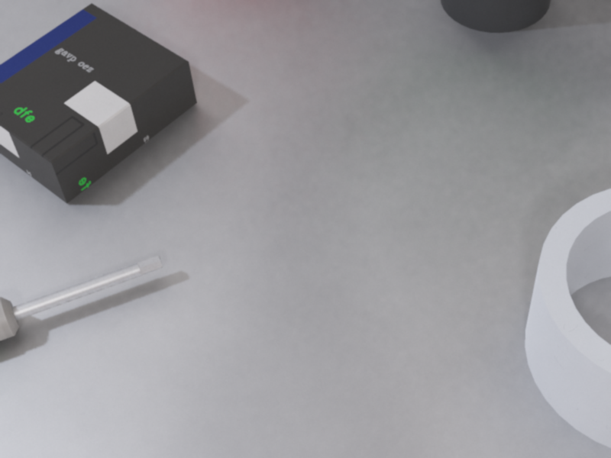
1. Please tell me the depth of point 575,233 as seen from the camera.
The camera sees point 575,233 at a depth of 15.3 inches.
2. Please tell me the depth of the box at 88,100 as seen from the camera.
The camera sees the box at 88,100 at a depth of 18.8 inches.
3. Please tell me the depth of point 46,186 as seen from the camera.
The camera sees point 46,186 at a depth of 19.0 inches.
4. Please tell me the depth of point 13,90 as seen from the camera.
The camera sees point 13,90 at a depth of 19.1 inches.
5. Please tell me the depth of point 590,307 as seen from the camera.
The camera sees point 590,307 at a depth of 16.7 inches.
6. Please tell me the depth of point 260,370 as seen from the camera.
The camera sees point 260,370 at a depth of 16.3 inches.
7. What depth would a depth sensor at the camera report for point 224,385?
Judging by eye, point 224,385 is 16.2 inches from the camera.
